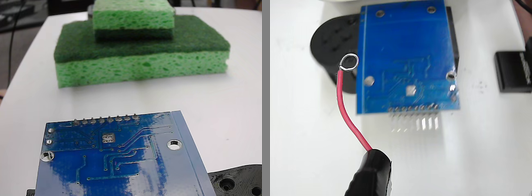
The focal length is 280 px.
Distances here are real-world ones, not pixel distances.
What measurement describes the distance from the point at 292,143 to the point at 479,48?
259 mm

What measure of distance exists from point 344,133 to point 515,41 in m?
0.240

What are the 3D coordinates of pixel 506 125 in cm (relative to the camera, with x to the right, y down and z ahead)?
(10.8, 3.0, 29.5)

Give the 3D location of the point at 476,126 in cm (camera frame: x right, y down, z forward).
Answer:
(7.4, 3.0, 29.9)

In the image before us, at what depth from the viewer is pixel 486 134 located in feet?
0.966

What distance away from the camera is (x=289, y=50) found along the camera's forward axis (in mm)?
371

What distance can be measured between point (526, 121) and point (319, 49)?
9.50 inches

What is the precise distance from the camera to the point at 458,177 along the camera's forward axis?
281 millimetres

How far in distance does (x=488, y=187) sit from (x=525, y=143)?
0.213ft

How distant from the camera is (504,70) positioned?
0.308m

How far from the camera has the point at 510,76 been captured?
0.304 meters

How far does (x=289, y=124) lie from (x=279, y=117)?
0.021 meters

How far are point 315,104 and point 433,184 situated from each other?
0.170m

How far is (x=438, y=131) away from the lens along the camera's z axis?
30.2 centimetres

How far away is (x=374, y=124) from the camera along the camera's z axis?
12.35 inches

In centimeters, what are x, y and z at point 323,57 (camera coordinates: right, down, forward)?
(-8.8, -4.3, 28.0)

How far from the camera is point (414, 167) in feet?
0.956

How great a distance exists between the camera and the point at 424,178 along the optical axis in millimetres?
285
